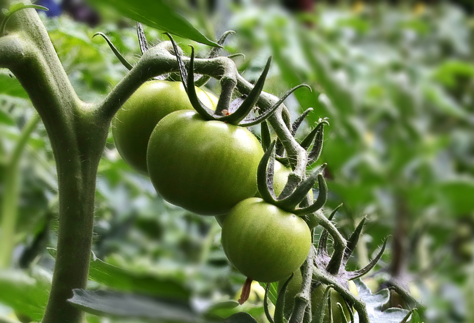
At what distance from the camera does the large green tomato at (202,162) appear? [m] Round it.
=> Roughly 0.37 m.
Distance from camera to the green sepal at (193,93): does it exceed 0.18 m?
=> Yes.
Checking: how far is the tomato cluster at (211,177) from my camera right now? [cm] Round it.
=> Roughly 37 cm.
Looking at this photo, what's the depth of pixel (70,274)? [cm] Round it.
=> Roughly 40 cm.
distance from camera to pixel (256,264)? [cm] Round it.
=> Roughly 37 cm.
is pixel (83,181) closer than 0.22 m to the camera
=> No.
